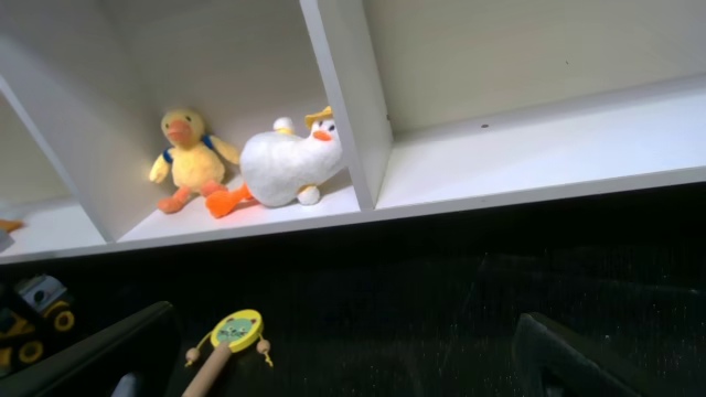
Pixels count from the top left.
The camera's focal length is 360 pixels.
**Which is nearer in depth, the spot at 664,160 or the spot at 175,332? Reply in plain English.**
That would be the spot at 175,332.

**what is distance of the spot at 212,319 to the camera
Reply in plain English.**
Depth: 35.7 centimeters.

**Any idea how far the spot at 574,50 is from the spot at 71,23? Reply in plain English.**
48.1 centimeters or so.

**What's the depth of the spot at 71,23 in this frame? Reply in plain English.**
It's 34.7 centimeters away.

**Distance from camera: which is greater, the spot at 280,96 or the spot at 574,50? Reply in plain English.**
The spot at 280,96 is further.

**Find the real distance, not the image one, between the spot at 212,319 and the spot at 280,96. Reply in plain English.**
Around 24.2 centimeters.

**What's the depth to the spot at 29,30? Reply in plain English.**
The depth is 31.7 centimeters.

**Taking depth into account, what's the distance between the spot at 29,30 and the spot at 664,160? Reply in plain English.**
They're about 51.3 centimeters apart.

